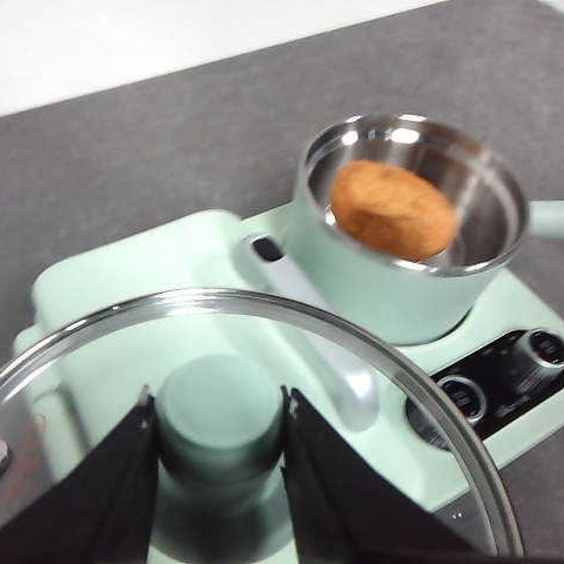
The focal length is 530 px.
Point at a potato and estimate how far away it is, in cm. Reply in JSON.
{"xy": [390, 210], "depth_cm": 36.9}
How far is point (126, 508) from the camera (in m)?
0.085
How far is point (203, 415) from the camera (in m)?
0.105
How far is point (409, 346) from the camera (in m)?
0.391
